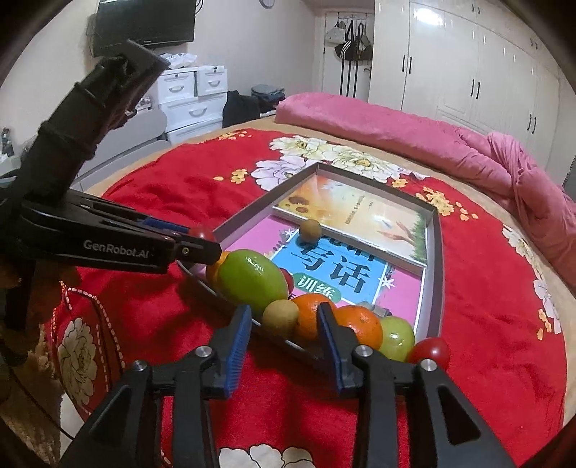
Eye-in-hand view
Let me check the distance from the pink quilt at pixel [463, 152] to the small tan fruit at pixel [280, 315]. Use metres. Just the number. 0.758
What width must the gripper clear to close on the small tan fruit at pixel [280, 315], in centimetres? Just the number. 2.1
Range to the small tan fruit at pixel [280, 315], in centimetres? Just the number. 13.1
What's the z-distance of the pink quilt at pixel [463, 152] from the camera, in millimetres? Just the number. 480
